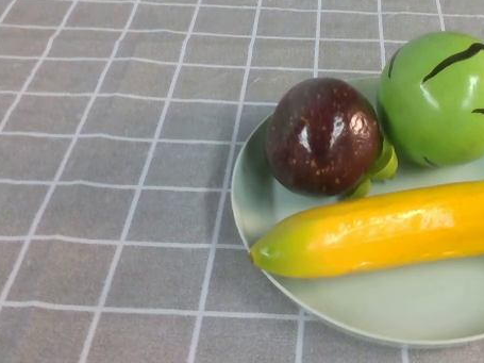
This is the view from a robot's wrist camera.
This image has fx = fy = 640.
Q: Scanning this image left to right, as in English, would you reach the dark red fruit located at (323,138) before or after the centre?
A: after
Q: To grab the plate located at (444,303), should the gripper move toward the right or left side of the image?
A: right
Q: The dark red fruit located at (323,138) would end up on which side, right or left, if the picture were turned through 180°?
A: left
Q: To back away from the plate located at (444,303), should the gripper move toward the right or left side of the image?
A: left
